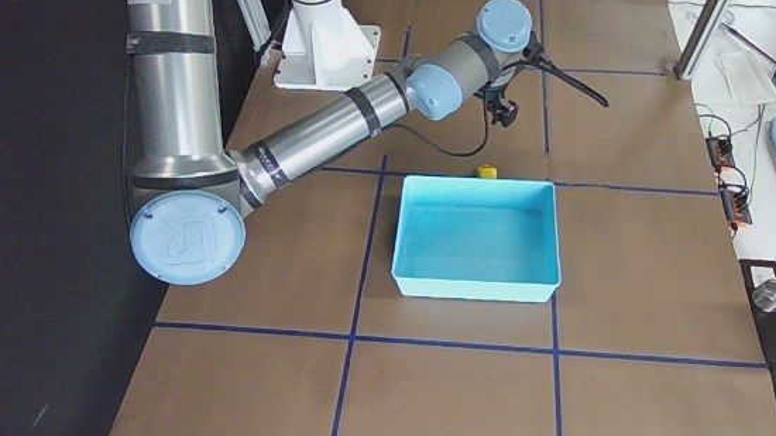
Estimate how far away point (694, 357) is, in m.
1.002
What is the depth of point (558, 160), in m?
1.277
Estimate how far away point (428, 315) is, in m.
1.050
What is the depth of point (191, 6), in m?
0.568
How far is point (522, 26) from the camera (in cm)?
70.8
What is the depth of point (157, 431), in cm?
92.9
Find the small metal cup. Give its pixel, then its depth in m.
(769, 295), 1.083 m
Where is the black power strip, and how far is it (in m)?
(737, 212), 1.276 m
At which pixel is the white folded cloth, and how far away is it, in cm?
(740, 76), 159.2 cm
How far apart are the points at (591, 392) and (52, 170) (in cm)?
100.0
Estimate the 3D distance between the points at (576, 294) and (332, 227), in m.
0.548
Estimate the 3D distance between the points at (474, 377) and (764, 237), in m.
0.810
